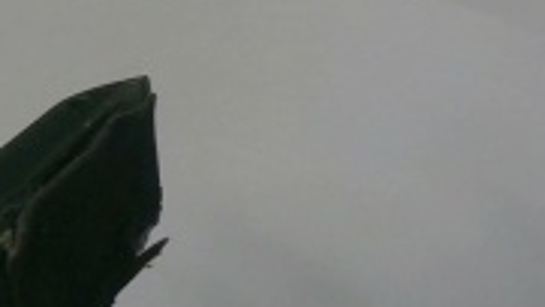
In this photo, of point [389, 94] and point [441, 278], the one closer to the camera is point [441, 278].
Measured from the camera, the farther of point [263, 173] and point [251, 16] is point [251, 16].
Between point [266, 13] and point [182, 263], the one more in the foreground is point [182, 263].
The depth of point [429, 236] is 0.182 metres.
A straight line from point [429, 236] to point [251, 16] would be 0.122 metres long.
